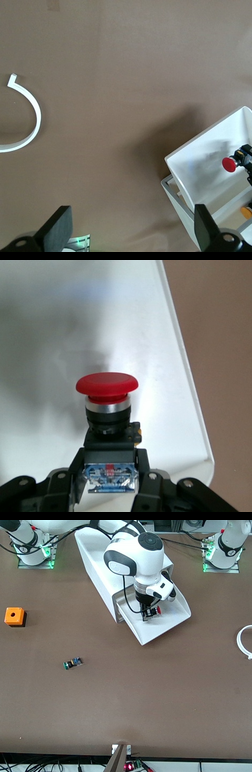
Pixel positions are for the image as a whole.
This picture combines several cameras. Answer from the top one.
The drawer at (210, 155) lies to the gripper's right.
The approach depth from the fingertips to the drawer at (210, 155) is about 373 millimeters.
